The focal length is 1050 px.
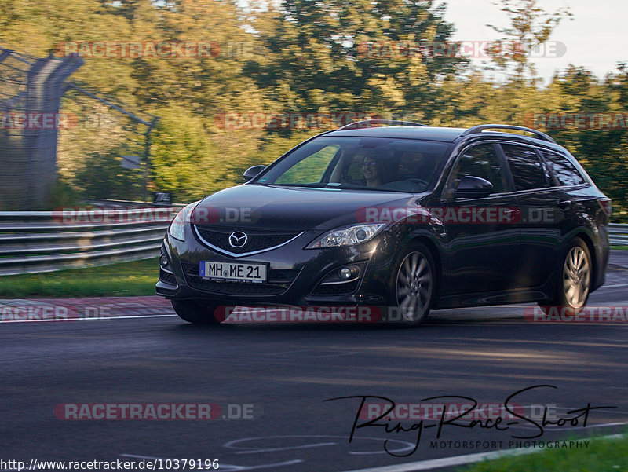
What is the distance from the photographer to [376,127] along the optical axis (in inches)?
409

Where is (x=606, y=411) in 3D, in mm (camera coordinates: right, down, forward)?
(1522, 911, 5461)

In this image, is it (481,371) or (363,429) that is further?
(481,371)

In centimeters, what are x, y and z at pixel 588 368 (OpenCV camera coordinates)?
(180, 87, 689)

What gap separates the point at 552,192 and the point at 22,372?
5.96 meters

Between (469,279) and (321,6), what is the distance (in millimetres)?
39127

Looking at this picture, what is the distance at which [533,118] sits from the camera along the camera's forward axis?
47.2m

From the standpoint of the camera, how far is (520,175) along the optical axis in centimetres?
1015

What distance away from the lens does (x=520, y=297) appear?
9820 mm

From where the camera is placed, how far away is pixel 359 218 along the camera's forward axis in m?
8.18

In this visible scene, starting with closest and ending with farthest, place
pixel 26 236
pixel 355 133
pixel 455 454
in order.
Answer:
pixel 455 454 → pixel 355 133 → pixel 26 236

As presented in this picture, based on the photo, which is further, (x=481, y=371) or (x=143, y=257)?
(x=143, y=257)

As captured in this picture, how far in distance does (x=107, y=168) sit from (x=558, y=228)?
13.5 meters

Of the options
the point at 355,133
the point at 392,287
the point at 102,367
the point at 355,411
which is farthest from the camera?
the point at 355,133

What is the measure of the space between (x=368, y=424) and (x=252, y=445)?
0.69 m

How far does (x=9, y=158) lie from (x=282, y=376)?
33.9ft

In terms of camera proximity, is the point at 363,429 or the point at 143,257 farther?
the point at 143,257

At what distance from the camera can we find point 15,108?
50.8ft

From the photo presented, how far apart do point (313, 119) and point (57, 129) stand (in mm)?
28503

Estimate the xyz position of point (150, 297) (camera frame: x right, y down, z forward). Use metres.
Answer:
(-1.78, 0.67, 11.43)

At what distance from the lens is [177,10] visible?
53.5 m

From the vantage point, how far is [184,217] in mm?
8664

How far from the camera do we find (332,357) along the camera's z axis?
22.8 feet
